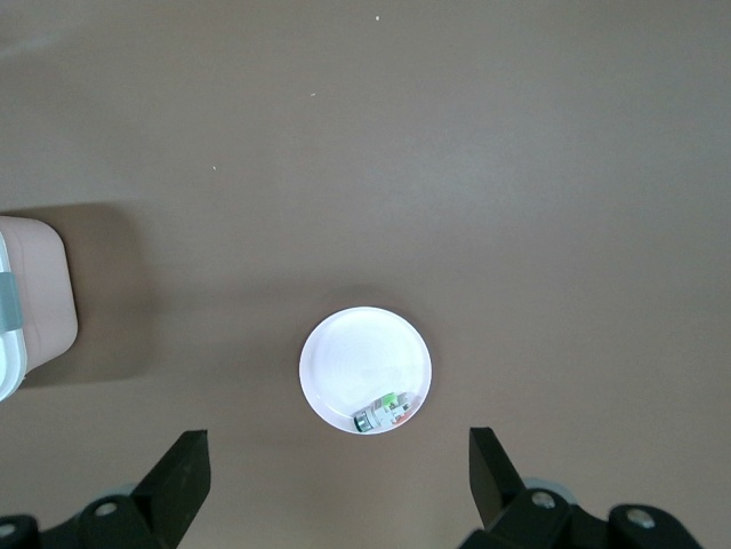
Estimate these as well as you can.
Q: Depth to pixel [425, 182], please. In mm, please.
A: 597 mm or so.
Q: need distance pixel [618, 429] to pixel [657, 488]
In mm, please.
A: Estimated: 110 mm.
Q: Check if the white lidded box is closer to camera than pixel [515, 321]. (Y/N)
A: Y
Q: Distance between the white plate near [353, 360] and pixel [480, 379] please
In mm, please.
A: About 182 mm.
